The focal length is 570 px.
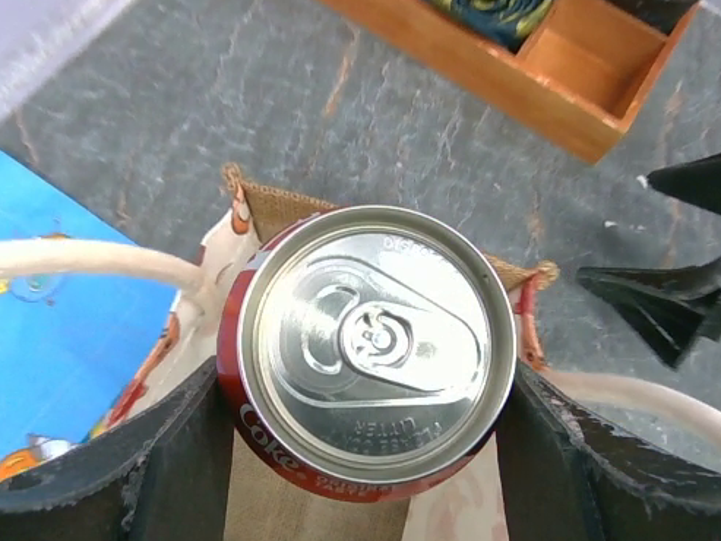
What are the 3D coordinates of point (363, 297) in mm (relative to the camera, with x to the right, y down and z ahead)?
(1, 5, 115)

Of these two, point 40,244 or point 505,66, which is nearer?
point 40,244

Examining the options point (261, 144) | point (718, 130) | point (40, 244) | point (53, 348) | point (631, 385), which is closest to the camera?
point (40, 244)

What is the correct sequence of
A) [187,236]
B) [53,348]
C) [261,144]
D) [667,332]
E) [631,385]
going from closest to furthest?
1. [631,385]
2. [667,332]
3. [53,348]
4. [187,236]
5. [261,144]

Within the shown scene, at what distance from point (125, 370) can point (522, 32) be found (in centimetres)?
33.5

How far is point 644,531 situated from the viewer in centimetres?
5.9

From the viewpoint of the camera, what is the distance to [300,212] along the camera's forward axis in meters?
0.23

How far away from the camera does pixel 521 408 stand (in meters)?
0.11

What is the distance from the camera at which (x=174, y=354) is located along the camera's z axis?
8.37 inches

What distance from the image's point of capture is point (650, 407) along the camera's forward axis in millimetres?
175

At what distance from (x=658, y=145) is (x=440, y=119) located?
0.557ft

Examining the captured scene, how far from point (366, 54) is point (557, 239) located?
0.20 metres

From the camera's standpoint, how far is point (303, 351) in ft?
0.37

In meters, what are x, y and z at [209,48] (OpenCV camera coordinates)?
(-0.109, -0.161, 0.421)

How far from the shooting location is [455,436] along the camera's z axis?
0.361 ft

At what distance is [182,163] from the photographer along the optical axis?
1.285 ft

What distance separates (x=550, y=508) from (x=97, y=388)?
12.12 inches

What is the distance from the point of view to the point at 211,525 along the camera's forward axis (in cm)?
11.0

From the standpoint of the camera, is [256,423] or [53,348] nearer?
[256,423]

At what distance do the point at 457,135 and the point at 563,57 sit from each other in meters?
0.11

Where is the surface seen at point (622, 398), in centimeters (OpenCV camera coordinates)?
(9.0, 4.4, 19.2)

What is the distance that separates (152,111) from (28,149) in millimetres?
84

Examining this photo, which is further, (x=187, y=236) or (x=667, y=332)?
(x=187, y=236)
